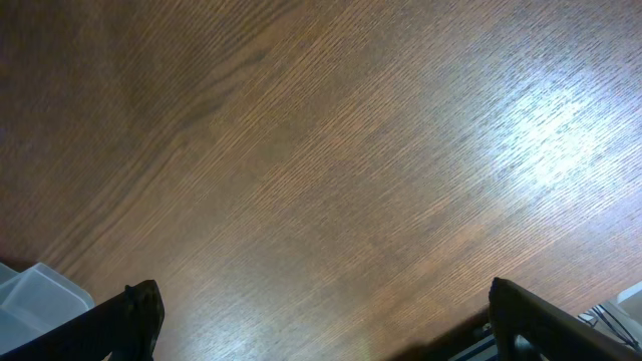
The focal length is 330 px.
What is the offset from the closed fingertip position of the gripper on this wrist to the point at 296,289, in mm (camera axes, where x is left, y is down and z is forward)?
(21, 73, 225)

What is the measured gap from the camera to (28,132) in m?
0.27

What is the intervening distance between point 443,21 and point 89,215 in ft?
1.12

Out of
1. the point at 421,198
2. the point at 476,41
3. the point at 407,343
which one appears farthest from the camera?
the point at 407,343

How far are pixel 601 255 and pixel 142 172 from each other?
0.41 metres

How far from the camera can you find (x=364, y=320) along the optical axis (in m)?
0.33

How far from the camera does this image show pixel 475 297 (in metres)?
0.31

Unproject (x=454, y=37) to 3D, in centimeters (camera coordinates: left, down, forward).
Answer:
(-9.7, -10.1, 23.0)

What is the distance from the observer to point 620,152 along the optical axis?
0.26m

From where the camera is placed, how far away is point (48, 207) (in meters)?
0.30

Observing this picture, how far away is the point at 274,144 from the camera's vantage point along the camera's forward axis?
0.872 feet

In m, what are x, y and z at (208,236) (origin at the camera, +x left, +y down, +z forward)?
(0.102, 0.053, 0.301)

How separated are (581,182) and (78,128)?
41.9cm

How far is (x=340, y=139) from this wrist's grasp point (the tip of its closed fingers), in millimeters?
181

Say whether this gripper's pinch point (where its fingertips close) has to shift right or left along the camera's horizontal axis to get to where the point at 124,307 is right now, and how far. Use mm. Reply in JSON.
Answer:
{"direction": "left", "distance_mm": 47}

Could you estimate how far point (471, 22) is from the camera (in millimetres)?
226

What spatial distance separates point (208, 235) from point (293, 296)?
0.10 meters

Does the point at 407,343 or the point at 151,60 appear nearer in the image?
the point at 151,60

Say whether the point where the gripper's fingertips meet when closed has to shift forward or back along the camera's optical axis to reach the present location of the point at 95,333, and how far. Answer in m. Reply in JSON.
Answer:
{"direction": "back", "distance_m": 0.026}

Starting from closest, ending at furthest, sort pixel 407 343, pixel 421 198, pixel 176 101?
pixel 176 101
pixel 421 198
pixel 407 343

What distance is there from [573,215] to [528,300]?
0.26 meters

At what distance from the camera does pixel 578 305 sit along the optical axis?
0.31 metres

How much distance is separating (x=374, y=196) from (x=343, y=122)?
0.07 m

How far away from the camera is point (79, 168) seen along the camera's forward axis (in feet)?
0.93

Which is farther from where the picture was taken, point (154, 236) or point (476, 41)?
point (154, 236)

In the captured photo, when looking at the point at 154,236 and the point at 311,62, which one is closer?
the point at 311,62

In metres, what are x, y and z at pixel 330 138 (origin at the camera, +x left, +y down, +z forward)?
(-0.010, -0.032, 0.262)
